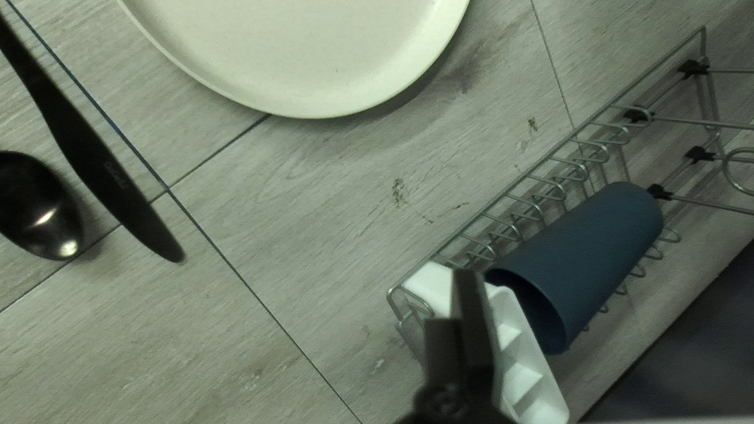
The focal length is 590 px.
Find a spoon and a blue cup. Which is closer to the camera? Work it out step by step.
Spoon: pixel (25, 203), depth ≈ 31.5 cm
Blue cup: pixel (565, 269), depth ≈ 44.5 cm
Comparison: 31.5 < 44.5
Answer: spoon
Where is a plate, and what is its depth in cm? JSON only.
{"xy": [304, 57], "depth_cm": 37.7}
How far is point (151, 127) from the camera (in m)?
0.346
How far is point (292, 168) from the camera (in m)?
0.399
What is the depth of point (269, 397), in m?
0.444
